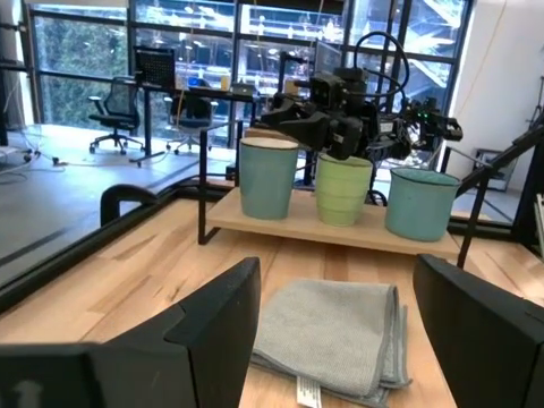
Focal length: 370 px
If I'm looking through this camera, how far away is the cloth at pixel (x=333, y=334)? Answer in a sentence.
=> The cloth at pixel (x=333, y=334) has a depth from the camera of 0.37 m.
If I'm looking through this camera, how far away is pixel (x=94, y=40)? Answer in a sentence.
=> Pixel (x=94, y=40) has a depth from the camera of 4.68 m.
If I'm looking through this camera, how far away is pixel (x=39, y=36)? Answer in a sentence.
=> Pixel (x=39, y=36) has a depth from the camera of 4.78 m.
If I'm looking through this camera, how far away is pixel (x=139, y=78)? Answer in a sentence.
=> Pixel (x=139, y=78) has a depth from the camera of 4.01 m.
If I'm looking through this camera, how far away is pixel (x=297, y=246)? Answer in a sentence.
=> Pixel (x=297, y=246) has a depth from the camera of 0.61 m.
